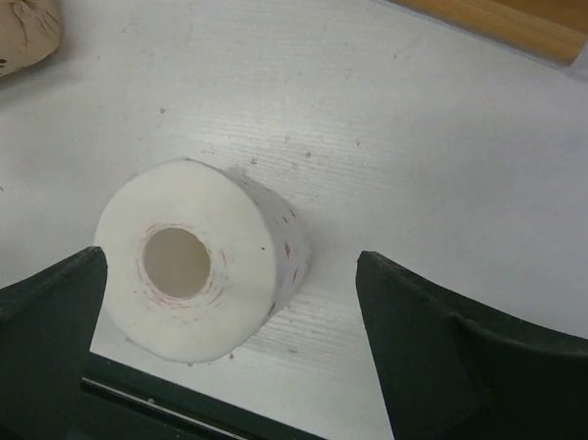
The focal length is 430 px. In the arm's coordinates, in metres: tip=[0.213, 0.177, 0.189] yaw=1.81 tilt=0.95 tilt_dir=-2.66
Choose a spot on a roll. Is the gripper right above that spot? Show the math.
Roll: at (203, 239)
Spot straight below the gripper: (278, 243)
Error right in the image ≈ -0.040 m
Error up in the image ≈ 0.002 m
Image right, in the arm's axes = (cos(yaw), sin(yaw)) = (cos(1.81), sin(1.81)) = (-0.237, 0.972)
Image up, in the arm's axes = (-sin(yaw), cos(yaw)) = (-0.972, -0.237)
Move = error right × image right + error up × image up = -0.040 × (-0.237, 0.972) + 0.002 × (-0.972, -0.237) = (0.008, -0.039) m
Goal = tip + move = (0.213, 0.177) + (0.008, -0.039) = (0.221, 0.138) m
Distance to move = √(0.008² + (-0.039)²) = 0.040 m
Lined up (within 0.02 m)? 0.040 ≥ 0.02, so no
